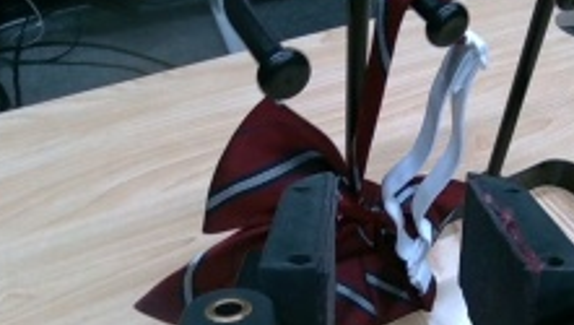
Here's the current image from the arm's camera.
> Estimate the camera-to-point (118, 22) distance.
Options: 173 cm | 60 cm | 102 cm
173 cm
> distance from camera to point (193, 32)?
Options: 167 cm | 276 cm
167 cm
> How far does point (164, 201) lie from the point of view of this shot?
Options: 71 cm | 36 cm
36 cm
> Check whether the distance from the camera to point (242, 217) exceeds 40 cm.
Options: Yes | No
No
